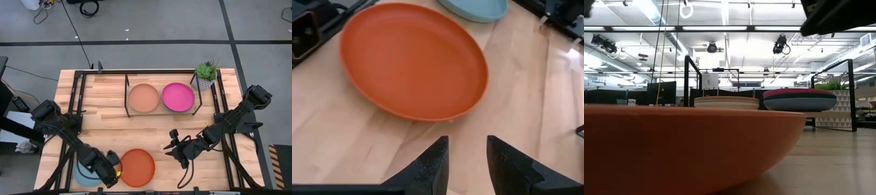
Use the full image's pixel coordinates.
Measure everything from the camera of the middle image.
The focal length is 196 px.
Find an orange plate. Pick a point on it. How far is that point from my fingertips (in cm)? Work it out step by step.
Where the fingertips would meet: pixel (470, 142), depth: about 10.9 cm
Orange plate: pixel (414, 60), depth: about 27.4 cm
Ahead = object depth - fingertip depth = 27.4 - 10.9 = 16.5 cm
Right of the fingertips: about -6.3 cm
Down from the fingertips: about -8.7 cm
Straight-line distance = sqrt(ahead^2 + right^2 + down^2) = sqrt(16.5^2 + (-6.3)^2 + (-8.7)^2) = 19.7 cm
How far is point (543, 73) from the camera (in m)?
0.390
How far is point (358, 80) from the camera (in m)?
0.220
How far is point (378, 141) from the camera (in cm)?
21.2
